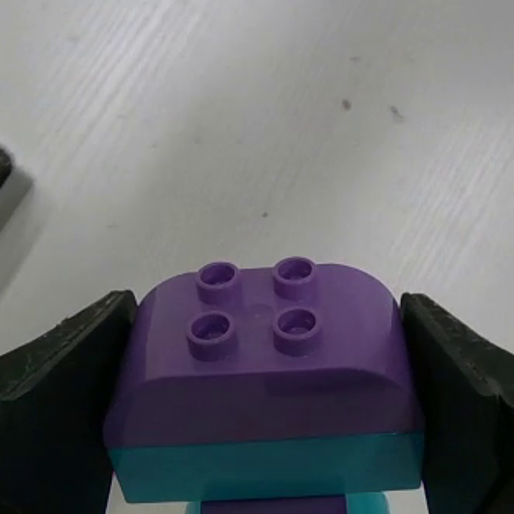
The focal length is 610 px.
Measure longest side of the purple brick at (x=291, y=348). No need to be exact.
0.05 m

